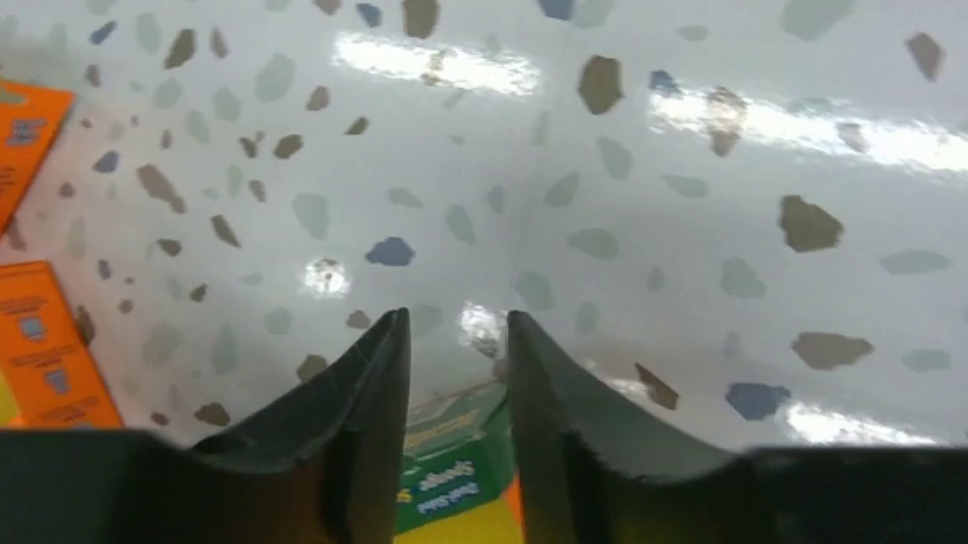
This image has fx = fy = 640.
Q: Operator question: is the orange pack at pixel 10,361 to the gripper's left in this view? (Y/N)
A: Y.
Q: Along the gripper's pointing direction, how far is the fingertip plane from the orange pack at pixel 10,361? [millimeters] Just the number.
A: 52
